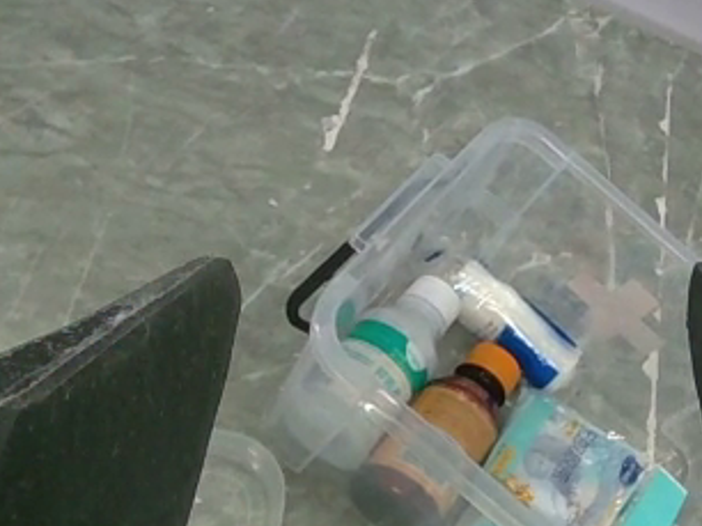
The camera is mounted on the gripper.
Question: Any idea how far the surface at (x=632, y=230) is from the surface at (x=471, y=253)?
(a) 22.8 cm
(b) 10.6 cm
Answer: b

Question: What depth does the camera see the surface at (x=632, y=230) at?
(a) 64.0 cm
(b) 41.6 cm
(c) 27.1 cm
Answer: b

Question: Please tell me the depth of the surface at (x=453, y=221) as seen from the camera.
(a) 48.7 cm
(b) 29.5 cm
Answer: a

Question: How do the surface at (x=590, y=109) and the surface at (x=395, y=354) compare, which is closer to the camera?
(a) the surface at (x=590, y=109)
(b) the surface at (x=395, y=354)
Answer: b

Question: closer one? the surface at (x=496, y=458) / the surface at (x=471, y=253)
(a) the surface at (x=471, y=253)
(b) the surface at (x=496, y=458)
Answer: b

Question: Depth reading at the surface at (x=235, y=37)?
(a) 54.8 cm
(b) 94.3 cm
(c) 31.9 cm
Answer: a

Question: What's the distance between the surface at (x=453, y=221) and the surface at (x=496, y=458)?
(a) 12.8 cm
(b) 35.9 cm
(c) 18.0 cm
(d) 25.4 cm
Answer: a

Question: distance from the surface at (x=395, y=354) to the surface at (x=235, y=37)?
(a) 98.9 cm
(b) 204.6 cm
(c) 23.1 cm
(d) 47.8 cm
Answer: c

